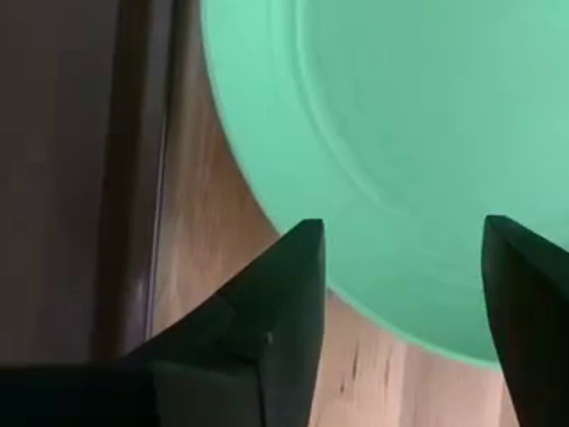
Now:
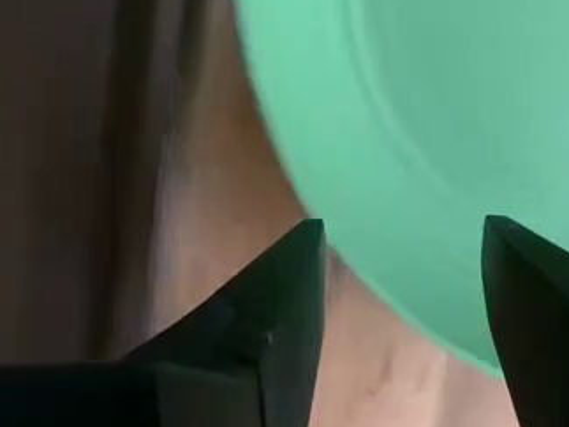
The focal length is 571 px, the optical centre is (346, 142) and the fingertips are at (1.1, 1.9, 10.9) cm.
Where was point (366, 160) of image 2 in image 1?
[323, 186]
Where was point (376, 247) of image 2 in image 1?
[341, 260]
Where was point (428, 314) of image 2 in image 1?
[394, 316]
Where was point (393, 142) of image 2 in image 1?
[346, 172]
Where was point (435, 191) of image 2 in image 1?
[384, 210]
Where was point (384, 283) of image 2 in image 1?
[349, 288]
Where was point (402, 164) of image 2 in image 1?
[354, 189]
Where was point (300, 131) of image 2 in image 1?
[268, 163]
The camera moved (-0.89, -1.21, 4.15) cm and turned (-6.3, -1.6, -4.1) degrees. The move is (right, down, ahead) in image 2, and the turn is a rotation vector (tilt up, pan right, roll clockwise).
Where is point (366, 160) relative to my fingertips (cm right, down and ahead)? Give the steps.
In image 1: (323, 186)
Lens distortion: small
Corrected for the turn = (323, 186) rotated by (6.3, 1.6, 4.1) degrees = (338, 122)
Disparity in y = 122 - 160 = -38 px
Pixels from centre = 122 - 142 = -20 px
Depth = (focal length * move down - pixels from centre * move ahead) / disparity = (571 * (-1.21) - (-20) * 4.15) / (-38) = (-690.91 - (-83)) / (-38) = -607.91 / (-38) = 16.0 cm
Right of the camera = (x - centre x) * depth / focal length = (366 - 346) * 16.0 / 571 = 0.6 cm
Down from the camera = (y - centre y) * depth / focal length = (160 - 142) * 16.0 / 571 = 0.5 cm
Offset = (right, down, depth) - fingertips = (0.6, 0.5, 16.0) - (1.1, 1.9, 10.9) = (-0.5, -1.4, 5.1) cm
Between the fingers? no
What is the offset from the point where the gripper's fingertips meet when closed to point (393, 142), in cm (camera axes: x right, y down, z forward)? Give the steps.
In image 1: (346, 172)
Lens distortion: small
Corrected for the turn = (346, 172) rotated by (6.3, 1.6, 4.1) degrees = (362, 110)
Disparity in y = 110 - 142 = -32 px
Pixels from centre = 110 - 142 = -32 px
Depth = (focal length * move down - pixels from centre * move ahead) / disparity = (571 * (-1.21) - (-32) * 4.15) / (-32) = (-690.91 - (-132.8)) / (-32) = -558.11 / (-32) = 17.4 cm
Right of the camera = (x - centre x) * depth / focal length = (393 - 346) * 17.4 / 571 = 1.4 cm
Down from the camera = (y - centre y) * depth / focal length = (142 - 142) * 17.4 / 571 = 0.0 cm
Offset = (right, down, depth) - fingertips = (1.4, 0.0, 17.4) - (1.1, 1.9, 10.9) = (0.3, -1.9, 6.5) cm
Between the fingers? no
